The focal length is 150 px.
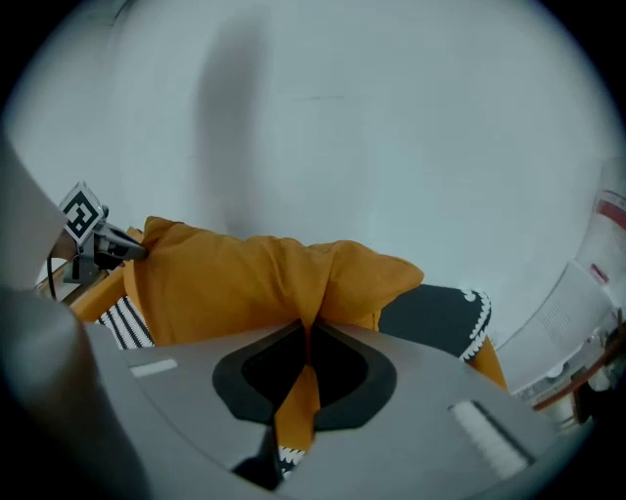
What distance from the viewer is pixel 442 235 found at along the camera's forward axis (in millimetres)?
244

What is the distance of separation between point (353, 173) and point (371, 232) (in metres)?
0.121

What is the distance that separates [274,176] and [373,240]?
0.798ft

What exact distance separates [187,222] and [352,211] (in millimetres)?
534

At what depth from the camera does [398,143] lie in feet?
0.640

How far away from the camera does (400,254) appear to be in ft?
0.952

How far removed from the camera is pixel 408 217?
251 millimetres

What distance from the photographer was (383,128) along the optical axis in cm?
19.0

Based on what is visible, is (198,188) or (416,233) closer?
(416,233)

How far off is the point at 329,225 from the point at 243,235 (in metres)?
0.236

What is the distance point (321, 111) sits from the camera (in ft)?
0.658

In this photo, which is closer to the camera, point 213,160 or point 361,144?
point 361,144

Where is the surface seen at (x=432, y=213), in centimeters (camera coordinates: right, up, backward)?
(22.9, 6.6, -23.2)

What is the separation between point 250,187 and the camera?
30.5cm

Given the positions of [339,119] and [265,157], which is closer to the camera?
[339,119]

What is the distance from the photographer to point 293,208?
305mm

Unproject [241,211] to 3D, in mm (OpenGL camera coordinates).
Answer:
(-178, 92, -343)

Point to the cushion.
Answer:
(236, 288)
